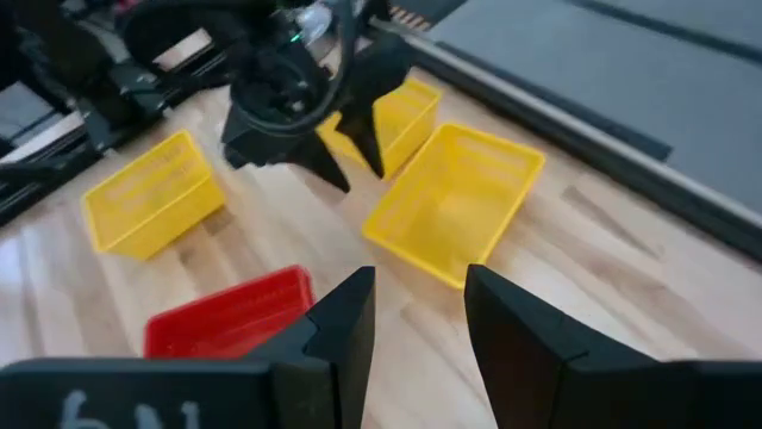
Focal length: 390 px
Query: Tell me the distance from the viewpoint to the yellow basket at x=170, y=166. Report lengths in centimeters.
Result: 53.1 centimeters
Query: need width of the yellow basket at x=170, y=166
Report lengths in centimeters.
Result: 16.6 centimeters
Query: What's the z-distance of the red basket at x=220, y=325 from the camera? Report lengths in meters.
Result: 0.373 meters
